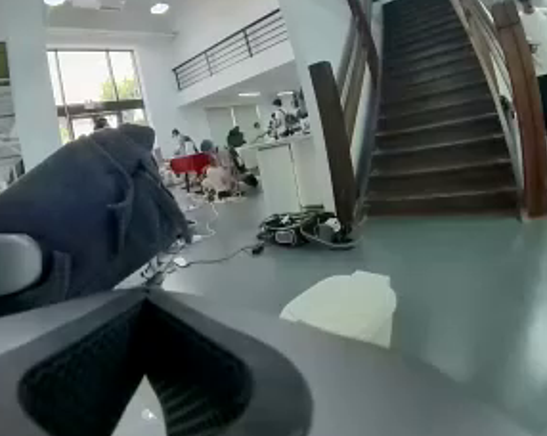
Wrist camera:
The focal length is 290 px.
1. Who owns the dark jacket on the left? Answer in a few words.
Can't tell from the photo.
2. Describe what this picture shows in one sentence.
A bright indoor hall with a shiny grey-green floor, a staircase on the right, a whitish container and a pile of cables on the floor, dark cloth on the left, and people and clutter in the background.
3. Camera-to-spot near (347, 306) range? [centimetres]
84
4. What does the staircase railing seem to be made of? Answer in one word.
Wood
